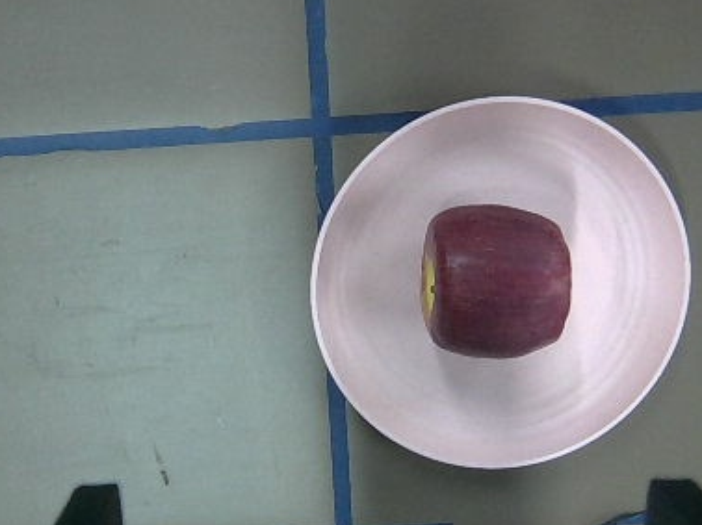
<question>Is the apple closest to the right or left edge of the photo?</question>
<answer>Right.</answer>
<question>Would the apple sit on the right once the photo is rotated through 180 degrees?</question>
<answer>No.</answer>
